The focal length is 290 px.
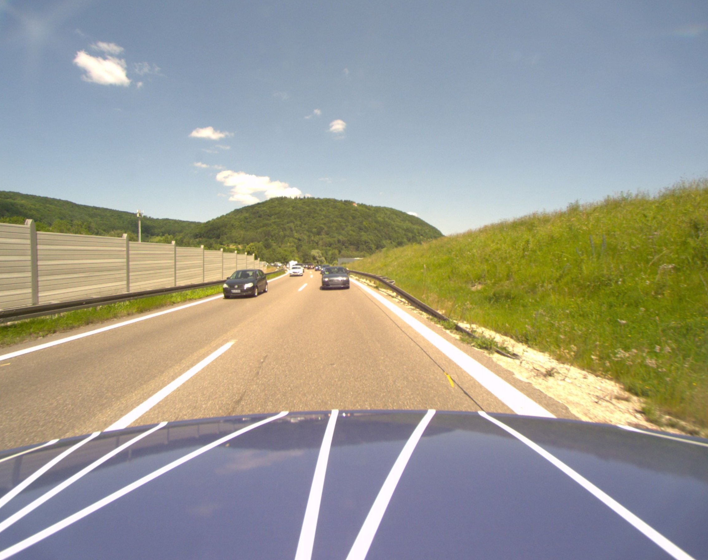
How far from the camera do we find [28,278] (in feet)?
26.7

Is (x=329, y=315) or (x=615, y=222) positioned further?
(x=615, y=222)

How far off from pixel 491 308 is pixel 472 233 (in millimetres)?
15853

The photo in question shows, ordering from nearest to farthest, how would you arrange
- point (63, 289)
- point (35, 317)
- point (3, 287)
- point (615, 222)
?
point (35, 317), point (3, 287), point (63, 289), point (615, 222)

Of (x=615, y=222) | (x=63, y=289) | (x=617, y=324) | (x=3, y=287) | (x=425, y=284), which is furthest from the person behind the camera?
(x=425, y=284)

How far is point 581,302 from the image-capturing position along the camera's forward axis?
7.49m

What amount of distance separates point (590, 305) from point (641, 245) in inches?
103

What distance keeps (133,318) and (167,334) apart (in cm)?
355

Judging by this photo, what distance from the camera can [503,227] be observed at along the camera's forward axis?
2259 centimetres

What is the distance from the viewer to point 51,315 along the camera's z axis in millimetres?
7078

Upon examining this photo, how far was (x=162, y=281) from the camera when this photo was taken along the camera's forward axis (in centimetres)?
1501

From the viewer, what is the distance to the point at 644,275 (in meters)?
7.05

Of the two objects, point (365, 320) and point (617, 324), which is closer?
point (617, 324)

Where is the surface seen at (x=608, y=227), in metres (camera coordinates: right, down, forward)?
(9.13, -1.91, 10.87)

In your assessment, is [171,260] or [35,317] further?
[171,260]

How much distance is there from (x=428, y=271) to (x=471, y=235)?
6400 millimetres

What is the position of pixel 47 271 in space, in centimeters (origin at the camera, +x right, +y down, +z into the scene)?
(-1008, -28, 872)

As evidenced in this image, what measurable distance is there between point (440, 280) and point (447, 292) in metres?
3.06

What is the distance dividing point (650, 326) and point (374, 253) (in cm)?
4859

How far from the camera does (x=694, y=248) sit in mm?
6356

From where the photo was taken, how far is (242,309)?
11.2 meters

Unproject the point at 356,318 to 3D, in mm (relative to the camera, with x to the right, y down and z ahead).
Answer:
(36, 1144, 8578)

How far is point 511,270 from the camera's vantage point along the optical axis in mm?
11450
